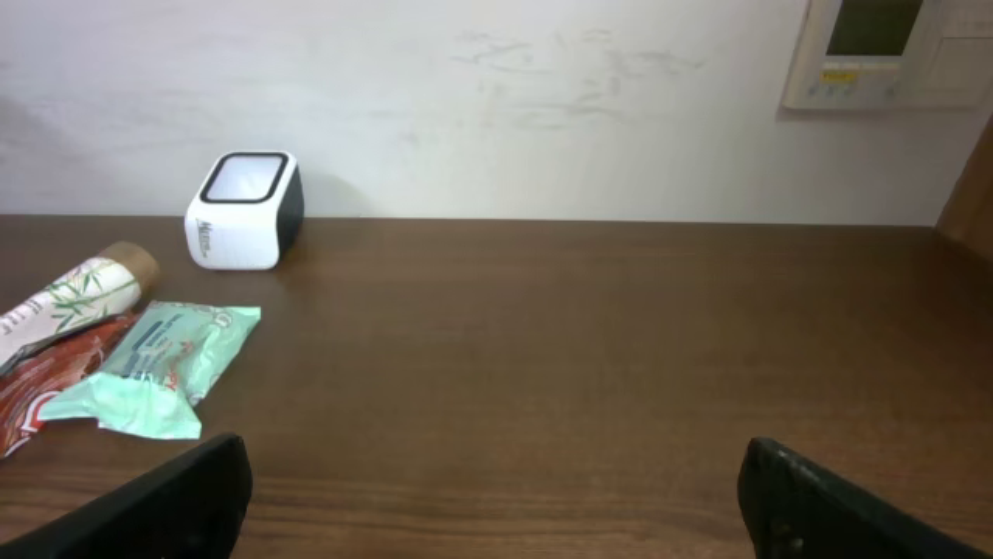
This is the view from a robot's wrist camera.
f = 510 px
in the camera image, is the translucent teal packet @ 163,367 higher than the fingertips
yep

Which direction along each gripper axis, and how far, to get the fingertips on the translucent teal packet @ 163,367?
20.8 centimetres left, then 11.1 centimetres down, then 19.0 centimetres forward

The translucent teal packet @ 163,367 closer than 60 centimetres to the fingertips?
yep

